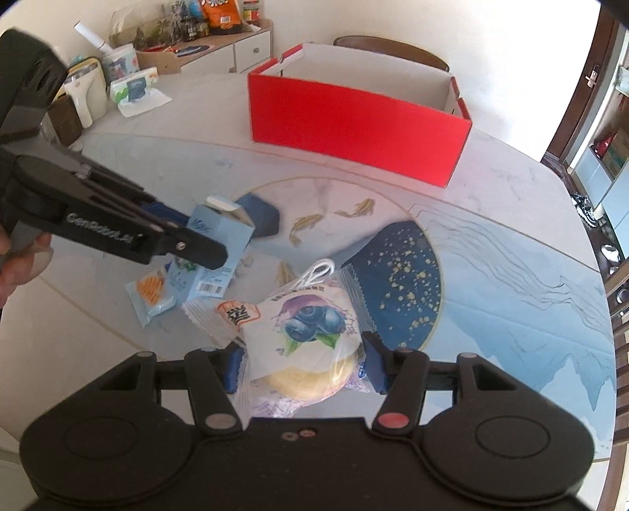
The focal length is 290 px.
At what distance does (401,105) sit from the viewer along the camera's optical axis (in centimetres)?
28.0

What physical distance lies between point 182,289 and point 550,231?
0.484 metres

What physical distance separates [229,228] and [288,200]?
0.471ft

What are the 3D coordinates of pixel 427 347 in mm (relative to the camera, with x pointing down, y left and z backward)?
(68, -102, -233)

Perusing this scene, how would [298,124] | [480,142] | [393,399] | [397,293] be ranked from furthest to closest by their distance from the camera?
[480,142] → [298,124] → [397,293] → [393,399]

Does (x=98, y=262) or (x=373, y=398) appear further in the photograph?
(x=98, y=262)

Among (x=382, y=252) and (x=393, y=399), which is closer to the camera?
(x=393, y=399)

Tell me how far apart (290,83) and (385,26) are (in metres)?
0.923

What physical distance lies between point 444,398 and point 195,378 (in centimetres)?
20.2

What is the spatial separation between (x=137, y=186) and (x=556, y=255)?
0.493 meters

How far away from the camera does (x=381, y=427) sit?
0.179 feet

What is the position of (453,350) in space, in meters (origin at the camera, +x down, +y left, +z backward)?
(0.073, -0.129, -0.231)

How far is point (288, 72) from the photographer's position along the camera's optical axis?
40.5cm

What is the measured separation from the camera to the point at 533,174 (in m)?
0.415

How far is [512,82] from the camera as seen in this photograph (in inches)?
30.11

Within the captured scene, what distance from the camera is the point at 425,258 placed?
0.941ft

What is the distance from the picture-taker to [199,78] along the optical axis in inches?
22.31

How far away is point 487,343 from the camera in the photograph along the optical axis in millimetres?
235

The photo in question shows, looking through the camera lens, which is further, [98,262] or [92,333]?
[98,262]

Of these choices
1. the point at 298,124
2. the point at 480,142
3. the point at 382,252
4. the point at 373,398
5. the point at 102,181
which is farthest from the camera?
the point at 480,142

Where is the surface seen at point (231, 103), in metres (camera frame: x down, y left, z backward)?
(-0.311, 0.145, -0.473)

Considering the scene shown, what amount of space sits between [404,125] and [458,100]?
0.390 ft

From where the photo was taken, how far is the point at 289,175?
1.147ft
